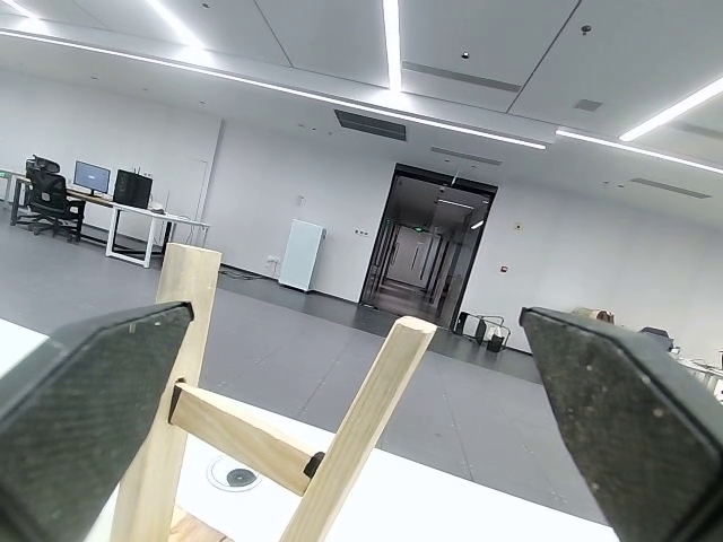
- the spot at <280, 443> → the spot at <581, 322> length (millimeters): 182
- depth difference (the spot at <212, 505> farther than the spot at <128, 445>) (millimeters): 243
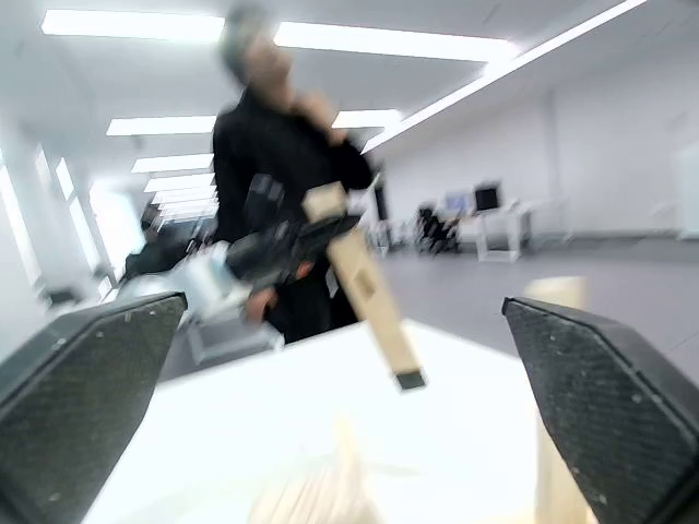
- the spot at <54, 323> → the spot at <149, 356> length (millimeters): 21
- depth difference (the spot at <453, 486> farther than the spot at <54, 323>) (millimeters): 301
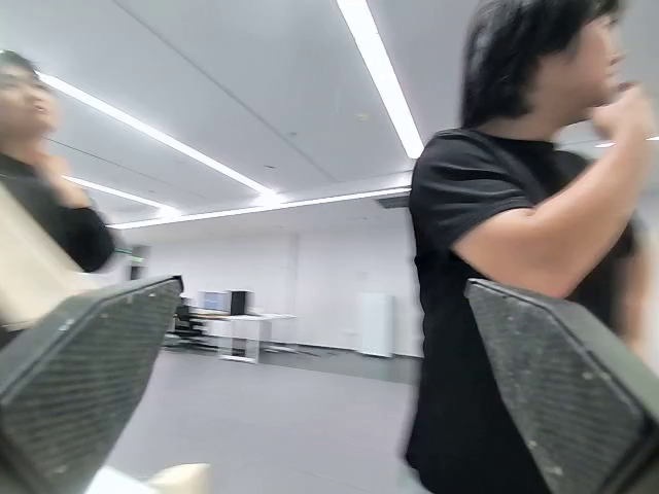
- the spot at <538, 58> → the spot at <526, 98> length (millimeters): 56
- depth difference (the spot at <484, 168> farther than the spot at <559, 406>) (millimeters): 406
